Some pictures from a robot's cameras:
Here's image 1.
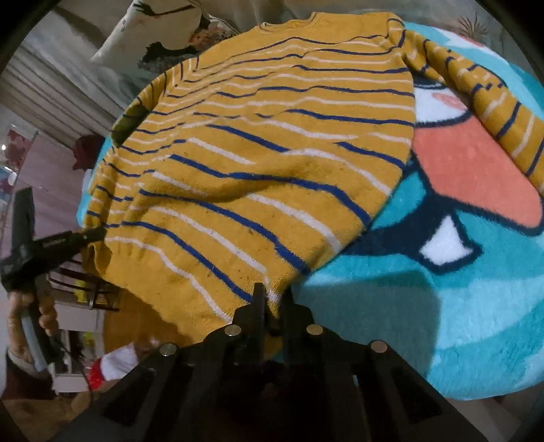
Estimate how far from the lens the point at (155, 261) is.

17.3 centimeters

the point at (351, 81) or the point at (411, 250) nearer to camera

the point at (411, 250)

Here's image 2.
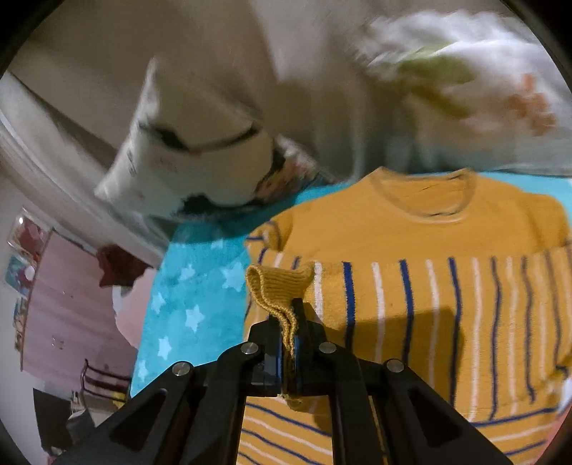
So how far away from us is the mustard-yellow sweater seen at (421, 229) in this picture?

19.5 centimeters

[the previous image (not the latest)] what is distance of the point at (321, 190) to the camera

13.6 centimeters

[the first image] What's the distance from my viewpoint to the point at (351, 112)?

14.3 centimeters

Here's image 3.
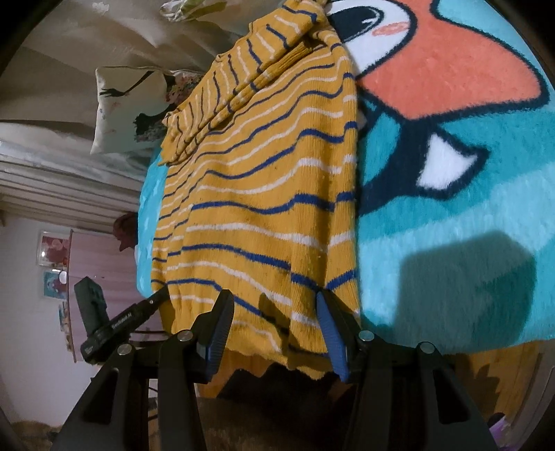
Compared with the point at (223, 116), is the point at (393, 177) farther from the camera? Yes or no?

no

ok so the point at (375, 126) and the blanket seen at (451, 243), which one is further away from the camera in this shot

the point at (375, 126)

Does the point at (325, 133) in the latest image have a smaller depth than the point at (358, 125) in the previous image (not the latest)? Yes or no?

yes

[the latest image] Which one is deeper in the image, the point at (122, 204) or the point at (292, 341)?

the point at (122, 204)

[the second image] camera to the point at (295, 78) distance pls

20.6 centimeters

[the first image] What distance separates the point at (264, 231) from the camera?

14.2 centimeters

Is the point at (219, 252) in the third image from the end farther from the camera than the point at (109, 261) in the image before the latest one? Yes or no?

no

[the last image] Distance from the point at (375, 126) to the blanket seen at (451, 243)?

8.3 centimeters

